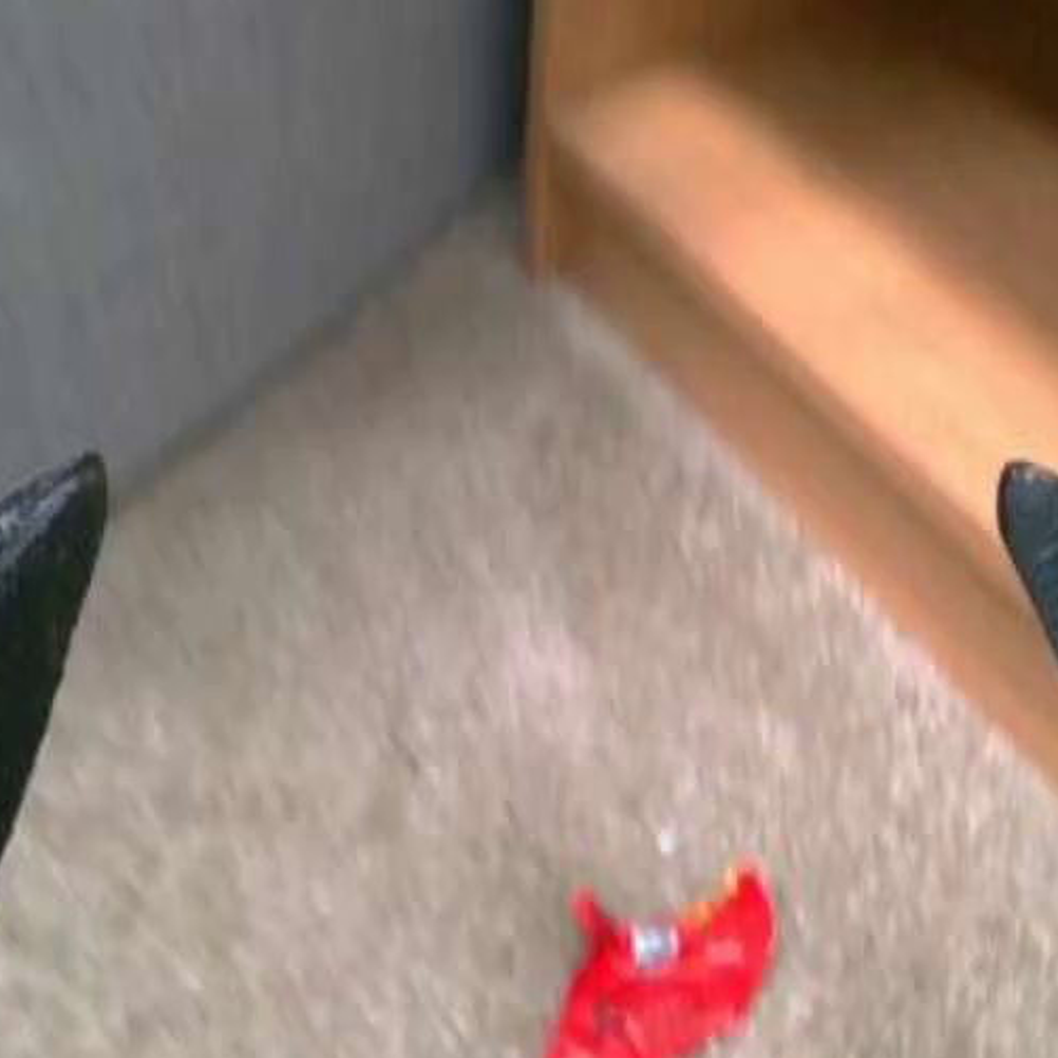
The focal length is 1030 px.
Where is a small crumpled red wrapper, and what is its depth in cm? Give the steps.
Pixel: (666, 999)
Opposite edges: (563, 997), (778, 953)
Span in the image = √((778 - 563)² + (997 - 953)²) = 219 px
Actual span ≈ 6.8 cm
Distance from the camera = focal length × actual span / span in the image = 1030 × 6.8 / 219 = 32.0 cm
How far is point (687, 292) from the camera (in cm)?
43.8
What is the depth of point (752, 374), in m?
0.420
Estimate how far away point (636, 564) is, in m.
0.422
